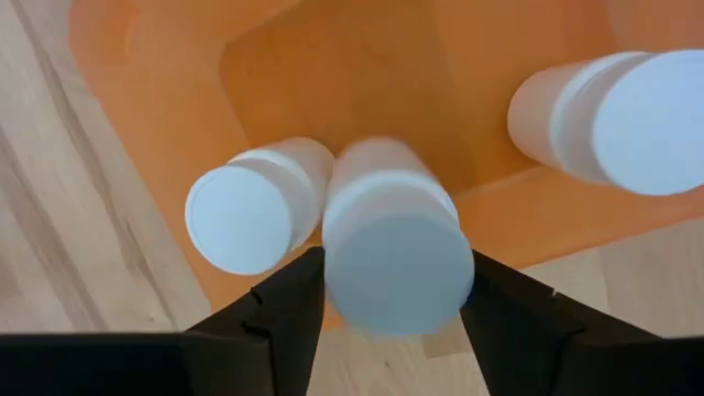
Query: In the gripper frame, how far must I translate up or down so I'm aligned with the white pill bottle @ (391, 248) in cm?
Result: up by 1.6 cm
